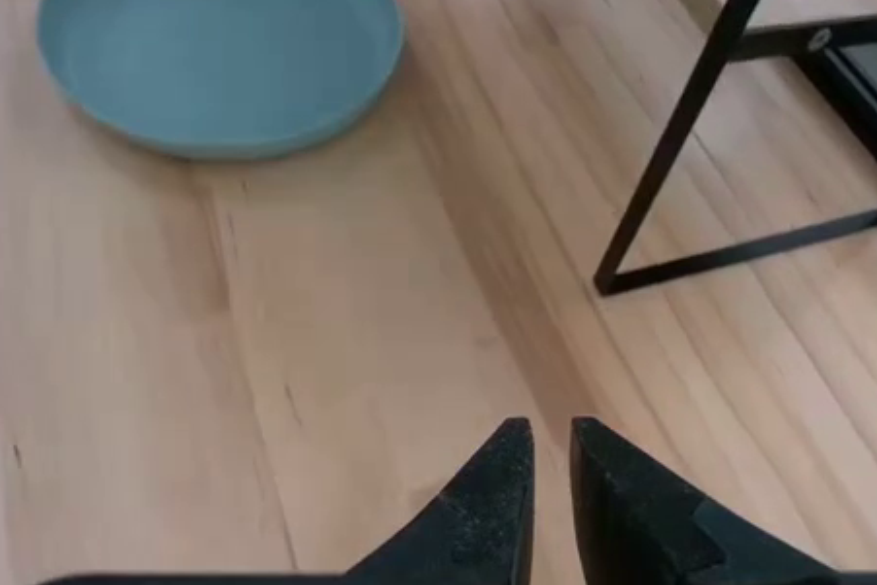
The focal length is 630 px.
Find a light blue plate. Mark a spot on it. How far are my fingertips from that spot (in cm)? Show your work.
Where the fingertips would meet: pixel (558, 439), depth ≈ 10.9 cm
Light blue plate: pixel (226, 67), depth ≈ 34.1 cm
Forward = object depth - fingertip depth = 34.1 - 10.9 = 23.2 cm
Right of the fingertips ≈ -15.7 cm
Down from the fingertips ≈ -16.3 cm
Straight-line distance = √(forward² + right² + down²) = √(23.2² + (-15.7)² + (-16.3)²) = 32.4 cm
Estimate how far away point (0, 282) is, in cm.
26.5
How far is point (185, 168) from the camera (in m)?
0.307
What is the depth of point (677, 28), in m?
0.422
